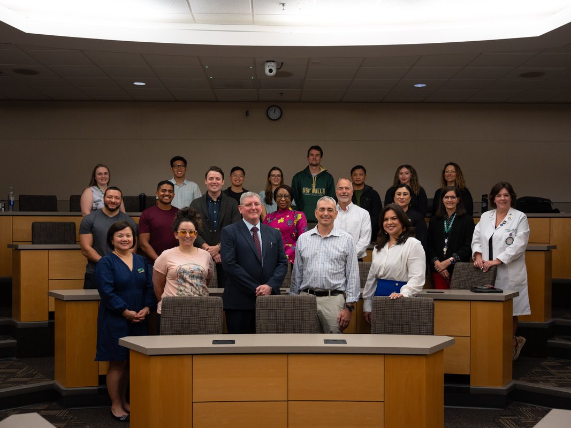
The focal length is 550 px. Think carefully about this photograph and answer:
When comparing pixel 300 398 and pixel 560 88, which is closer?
pixel 300 398

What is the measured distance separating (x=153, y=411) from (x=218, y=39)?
4476 mm

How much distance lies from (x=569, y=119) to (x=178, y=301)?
8693 mm

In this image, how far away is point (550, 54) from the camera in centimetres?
660

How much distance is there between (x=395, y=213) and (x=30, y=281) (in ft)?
12.1

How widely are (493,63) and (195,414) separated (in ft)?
19.4

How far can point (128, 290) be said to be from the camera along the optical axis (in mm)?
4175

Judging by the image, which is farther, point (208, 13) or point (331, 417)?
point (208, 13)

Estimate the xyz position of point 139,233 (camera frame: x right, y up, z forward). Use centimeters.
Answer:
(-136, -18, 520)

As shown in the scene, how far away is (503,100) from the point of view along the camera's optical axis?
9.51 metres

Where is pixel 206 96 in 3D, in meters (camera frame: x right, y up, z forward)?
(-1.32, 1.98, 9.32)

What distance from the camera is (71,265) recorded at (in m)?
5.68

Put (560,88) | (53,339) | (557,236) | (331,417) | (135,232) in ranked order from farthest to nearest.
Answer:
(560,88) → (557,236) → (53,339) → (135,232) → (331,417)

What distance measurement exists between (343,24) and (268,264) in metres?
3.65

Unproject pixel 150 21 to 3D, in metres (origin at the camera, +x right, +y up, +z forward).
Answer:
(-1.53, 2.18, 6.33)

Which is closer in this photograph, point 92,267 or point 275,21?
point 92,267

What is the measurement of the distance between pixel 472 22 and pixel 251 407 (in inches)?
200

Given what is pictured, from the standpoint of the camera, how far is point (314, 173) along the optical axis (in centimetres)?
658

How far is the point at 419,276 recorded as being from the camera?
3989 millimetres

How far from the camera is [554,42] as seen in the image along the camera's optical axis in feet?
19.8

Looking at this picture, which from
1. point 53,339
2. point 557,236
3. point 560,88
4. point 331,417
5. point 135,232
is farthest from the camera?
point 560,88

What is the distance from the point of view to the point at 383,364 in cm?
310

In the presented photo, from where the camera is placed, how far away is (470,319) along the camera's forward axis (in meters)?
4.51
